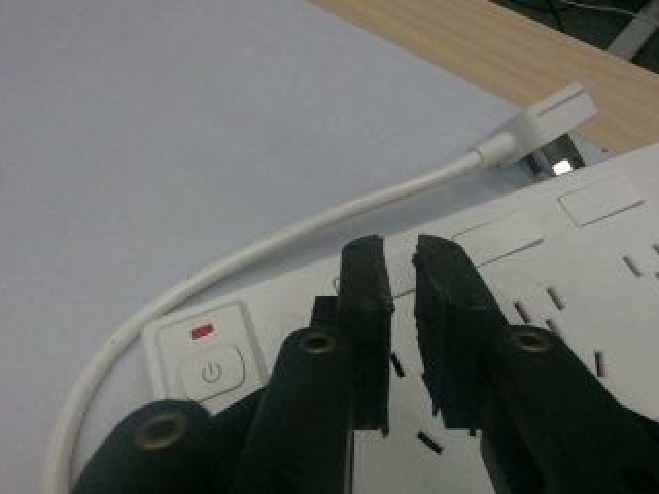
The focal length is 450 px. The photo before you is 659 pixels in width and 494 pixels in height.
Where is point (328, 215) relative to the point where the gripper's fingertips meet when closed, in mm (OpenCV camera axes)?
(-17, -18, 56)

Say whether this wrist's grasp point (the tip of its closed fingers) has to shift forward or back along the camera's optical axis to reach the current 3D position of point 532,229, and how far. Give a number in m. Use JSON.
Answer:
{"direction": "forward", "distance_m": 0.040}

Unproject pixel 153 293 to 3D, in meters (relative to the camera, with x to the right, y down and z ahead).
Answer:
(-0.067, 0.018, 0.176)

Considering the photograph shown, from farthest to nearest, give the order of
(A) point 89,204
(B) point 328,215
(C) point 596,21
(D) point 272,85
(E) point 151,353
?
(C) point 596,21 > (D) point 272,85 > (A) point 89,204 > (B) point 328,215 > (E) point 151,353

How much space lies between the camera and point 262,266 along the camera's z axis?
0.18m

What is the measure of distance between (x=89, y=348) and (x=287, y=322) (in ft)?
0.26

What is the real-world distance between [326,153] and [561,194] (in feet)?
0.33

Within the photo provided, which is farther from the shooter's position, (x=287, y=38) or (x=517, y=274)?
(x=287, y=38)

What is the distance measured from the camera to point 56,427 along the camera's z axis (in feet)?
0.48

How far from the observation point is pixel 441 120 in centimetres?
21.3

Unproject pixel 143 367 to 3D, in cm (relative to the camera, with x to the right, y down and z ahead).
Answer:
(-6.5, 4.2, 16.2)

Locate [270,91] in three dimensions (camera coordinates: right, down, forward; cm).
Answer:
(-2.9, -7.8, 22.6)

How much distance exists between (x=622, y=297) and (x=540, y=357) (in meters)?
0.10

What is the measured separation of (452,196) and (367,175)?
38 mm

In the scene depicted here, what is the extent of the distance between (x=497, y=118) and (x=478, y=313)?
0.550ft

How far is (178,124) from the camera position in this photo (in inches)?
8.59

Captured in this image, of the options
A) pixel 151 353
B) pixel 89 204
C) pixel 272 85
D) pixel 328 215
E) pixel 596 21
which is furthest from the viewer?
pixel 596 21

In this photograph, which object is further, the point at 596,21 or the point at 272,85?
the point at 596,21

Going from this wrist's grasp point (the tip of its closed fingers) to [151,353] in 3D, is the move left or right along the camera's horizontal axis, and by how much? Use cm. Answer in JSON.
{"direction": "left", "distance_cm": 7.0}

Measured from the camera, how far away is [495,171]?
19.6 centimetres

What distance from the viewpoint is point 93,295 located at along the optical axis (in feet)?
0.58

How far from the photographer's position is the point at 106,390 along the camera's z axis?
158 millimetres

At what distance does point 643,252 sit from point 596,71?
159 millimetres

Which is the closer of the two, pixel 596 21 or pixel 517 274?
pixel 517 274

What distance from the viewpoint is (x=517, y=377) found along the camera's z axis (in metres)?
0.06

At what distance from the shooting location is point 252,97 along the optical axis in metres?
0.23

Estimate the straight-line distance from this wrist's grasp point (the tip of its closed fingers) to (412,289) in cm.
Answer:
2.7
